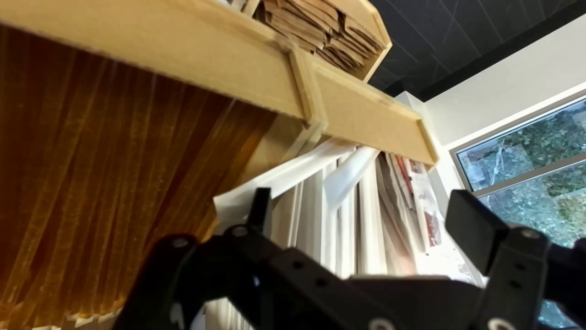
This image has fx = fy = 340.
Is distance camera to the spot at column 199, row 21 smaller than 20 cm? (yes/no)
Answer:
yes
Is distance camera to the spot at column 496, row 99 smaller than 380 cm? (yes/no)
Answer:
yes
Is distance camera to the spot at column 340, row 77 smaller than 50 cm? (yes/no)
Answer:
yes
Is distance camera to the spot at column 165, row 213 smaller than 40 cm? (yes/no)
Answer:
yes
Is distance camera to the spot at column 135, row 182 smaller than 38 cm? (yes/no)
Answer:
yes
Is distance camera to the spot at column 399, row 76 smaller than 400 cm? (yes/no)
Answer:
yes
